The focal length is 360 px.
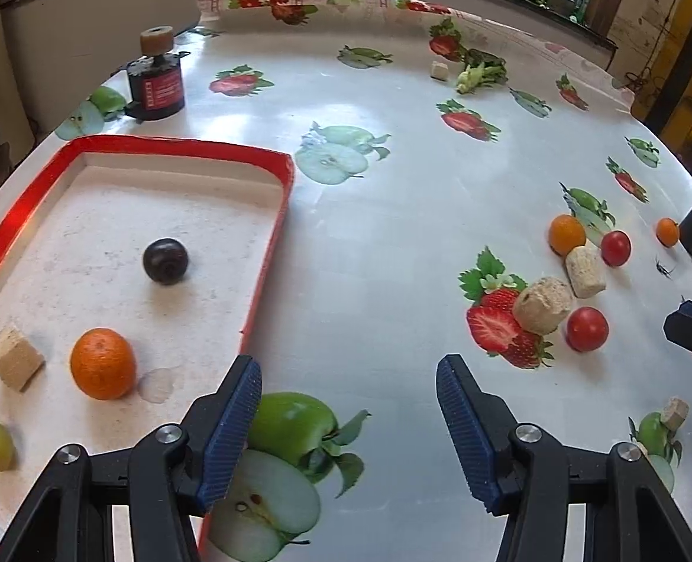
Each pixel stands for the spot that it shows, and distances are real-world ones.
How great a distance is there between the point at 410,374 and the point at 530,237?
0.556 feet

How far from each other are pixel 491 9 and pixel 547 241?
3.988 feet

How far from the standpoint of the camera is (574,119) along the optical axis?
477 millimetres

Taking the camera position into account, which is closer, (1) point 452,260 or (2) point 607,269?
(1) point 452,260

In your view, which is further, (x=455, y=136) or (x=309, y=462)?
(x=455, y=136)

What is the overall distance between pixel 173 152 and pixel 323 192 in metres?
0.124

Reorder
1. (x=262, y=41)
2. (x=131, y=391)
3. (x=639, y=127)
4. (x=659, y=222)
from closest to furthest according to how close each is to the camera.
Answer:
(x=131, y=391) → (x=659, y=222) → (x=262, y=41) → (x=639, y=127)

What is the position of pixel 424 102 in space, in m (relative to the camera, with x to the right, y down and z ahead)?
(0.094, -0.211, 0.389)

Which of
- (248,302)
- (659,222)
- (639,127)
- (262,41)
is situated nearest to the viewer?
(248,302)

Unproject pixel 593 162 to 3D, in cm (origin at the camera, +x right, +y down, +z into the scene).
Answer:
(33.9, -15.9, 39.5)

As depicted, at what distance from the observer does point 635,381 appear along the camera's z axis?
0.209 m

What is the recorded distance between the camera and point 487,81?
18.81 inches

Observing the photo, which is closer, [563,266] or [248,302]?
[248,302]

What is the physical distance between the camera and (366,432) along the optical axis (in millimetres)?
174

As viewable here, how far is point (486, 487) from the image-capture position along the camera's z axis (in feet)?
0.224

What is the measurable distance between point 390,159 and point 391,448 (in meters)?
0.236

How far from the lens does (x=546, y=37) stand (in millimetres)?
996

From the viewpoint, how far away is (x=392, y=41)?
0.500m

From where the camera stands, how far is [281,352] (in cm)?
19.3

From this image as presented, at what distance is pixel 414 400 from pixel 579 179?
34.6 cm

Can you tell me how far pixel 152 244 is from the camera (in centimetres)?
19.1

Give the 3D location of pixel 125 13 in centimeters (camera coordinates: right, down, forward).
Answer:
(-92.0, -109.4, 99.2)

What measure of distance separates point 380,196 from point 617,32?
1.497m
